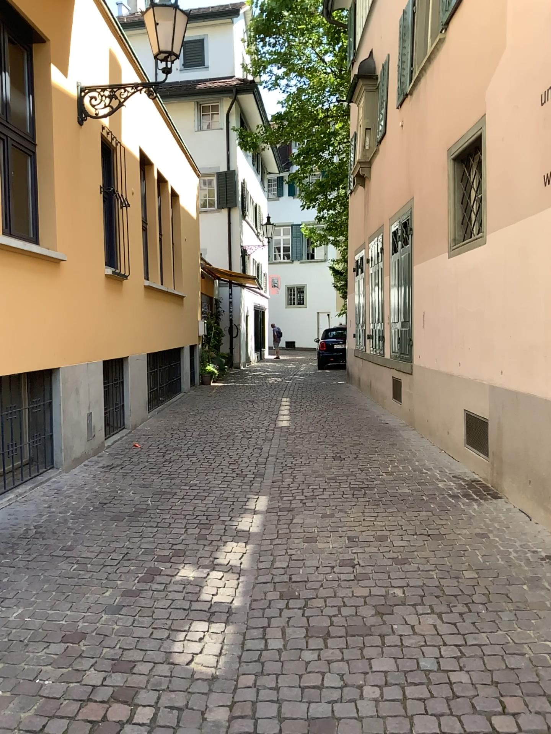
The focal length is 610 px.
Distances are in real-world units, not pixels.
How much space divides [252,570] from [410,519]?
1.36m

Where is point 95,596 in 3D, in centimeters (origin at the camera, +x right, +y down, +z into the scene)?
(-98, 125, 330)

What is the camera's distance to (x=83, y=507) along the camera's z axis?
15.6 feet

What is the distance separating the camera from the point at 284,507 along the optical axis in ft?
16.0

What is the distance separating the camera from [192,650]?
279 cm

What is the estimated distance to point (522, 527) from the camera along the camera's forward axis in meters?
4.24

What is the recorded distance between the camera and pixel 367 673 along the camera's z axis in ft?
8.46

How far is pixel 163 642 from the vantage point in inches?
112

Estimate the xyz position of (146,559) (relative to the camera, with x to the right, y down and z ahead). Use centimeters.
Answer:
(-81, 122, 383)

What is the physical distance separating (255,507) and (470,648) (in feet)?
7.82

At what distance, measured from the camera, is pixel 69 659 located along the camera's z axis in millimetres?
2701

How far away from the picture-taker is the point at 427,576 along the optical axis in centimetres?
349

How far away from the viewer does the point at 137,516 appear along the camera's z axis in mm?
4613

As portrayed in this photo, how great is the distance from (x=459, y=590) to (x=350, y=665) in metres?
0.93

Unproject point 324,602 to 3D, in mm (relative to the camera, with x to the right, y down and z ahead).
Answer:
(253, 1259, 3248)
